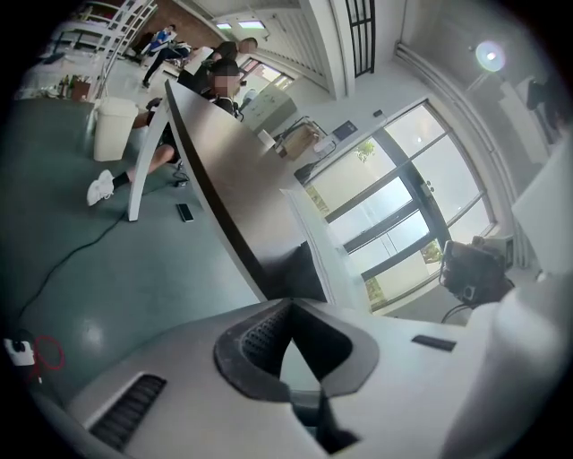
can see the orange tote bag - N
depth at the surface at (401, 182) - 8 ft
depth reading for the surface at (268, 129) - 9 ft
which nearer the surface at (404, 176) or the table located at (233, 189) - the table located at (233, 189)
